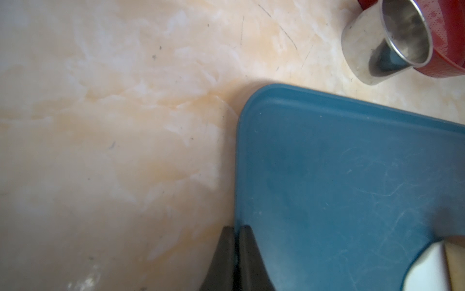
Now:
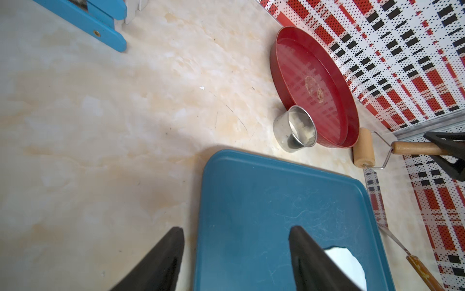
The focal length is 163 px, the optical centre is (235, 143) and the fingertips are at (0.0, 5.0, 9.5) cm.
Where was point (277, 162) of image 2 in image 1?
[359, 107]
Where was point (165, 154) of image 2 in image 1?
[155, 93]
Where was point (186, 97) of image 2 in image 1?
out of view
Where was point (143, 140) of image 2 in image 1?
[113, 68]
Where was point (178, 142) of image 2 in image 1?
[177, 71]
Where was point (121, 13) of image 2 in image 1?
out of view
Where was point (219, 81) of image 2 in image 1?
out of view
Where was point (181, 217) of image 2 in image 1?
[191, 197]
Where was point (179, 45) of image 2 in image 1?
out of view
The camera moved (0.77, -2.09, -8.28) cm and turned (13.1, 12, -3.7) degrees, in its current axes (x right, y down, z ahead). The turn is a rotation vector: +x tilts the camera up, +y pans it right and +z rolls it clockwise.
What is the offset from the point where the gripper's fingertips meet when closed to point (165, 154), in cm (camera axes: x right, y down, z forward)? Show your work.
Match in image 1: (155, 93)
Lens distortion: small
Corrected for the turn = (155, 93) rotated by (-13.1, -12, 3.7) degrees = (115, 121)
Parallax in x = 115 - 165 = -50 px
Pixels from centre = 115 - 235 = -120 px
Depth = (focal length * move right - pixels from centre * move ahead) / parallax = (163 * 0.77 - (-120) * (-8.28)) / (-50) = (125.51 - 993.6) / (-50) = -868.09 / (-50) = 17.4 cm
Right of the camera = (x - centre x) * depth / focal length = (165 - 235) * 17.4 / 163 = -7.5 cm
Down from the camera = (y - centre y) * depth / focal length = (154 - 143) * 17.4 / 163 = 1.2 cm
Offset = (right, down, depth) - fingertips = (-7.5, 1.2, 17.4) - (0.0, 5.0, 9.5) = (-7.5, -3.8, 7.9) cm
Would the fingertips close on that exact spot? no
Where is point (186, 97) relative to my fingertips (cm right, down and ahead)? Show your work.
Match in image 1: out of view, so can't triangulate
Depth by eye ~ 21.0 cm
Right of the camera ~ -6.3 cm
Down from the camera ~ -5.6 cm
Offset = (right, down, depth) - fingertips = (-6.3, -5.6, 21.0) - (0.0, 5.0, 9.5) = (-6.3, -10.6, 11.5) cm
Would the fingertips close on that exact spot? no
